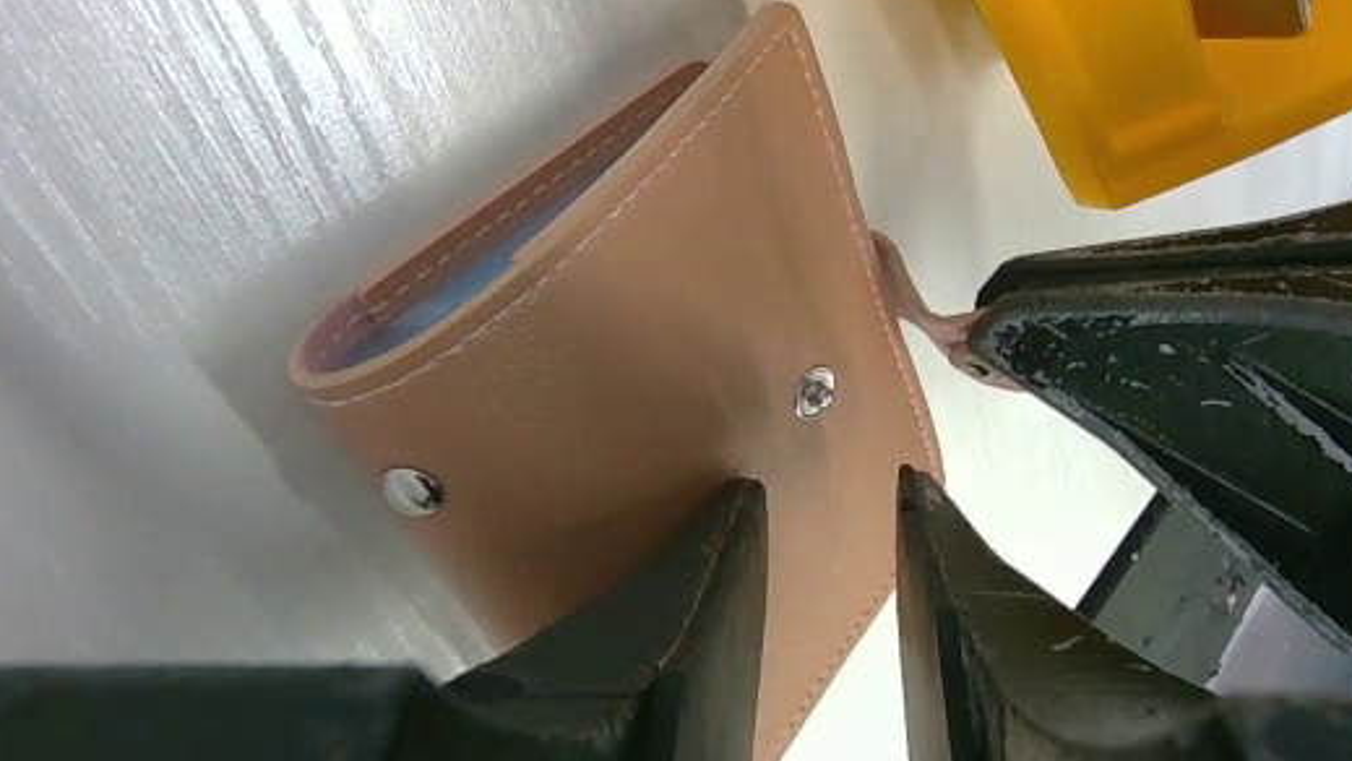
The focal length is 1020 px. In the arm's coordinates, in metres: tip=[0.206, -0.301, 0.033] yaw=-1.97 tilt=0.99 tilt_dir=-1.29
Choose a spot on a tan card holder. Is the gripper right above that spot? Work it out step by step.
Tan card holder: at (657, 324)
Going straight down, the gripper lands at: (709, 455)
Gap right in the picture ≈ -0.024 m
Gap up in the picture ≈ 0.030 m
Picture right, in the arm's axes = (cos(yaw), sin(yaw)) = (cos(-1.97), sin(-1.97)) = (-0.389, -0.921)
Picture up, in the arm's axes = (-sin(yaw), cos(yaw)) = (0.921, -0.389)
Move = gap right × picture right + gap up × picture up = -0.024 × (-0.389, -0.921) + 0.030 × (0.921, -0.389) = (0.037, 0.010) m
Target = tip + move = (0.206, -0.301) + (0.037, 0.010) = (0.243, -0.291) m
Length of the move = √(0.037² + 0.010²) = 0.038 m
Lined up (within 0.02 m)? 0.038 ≥ 0.02, so no
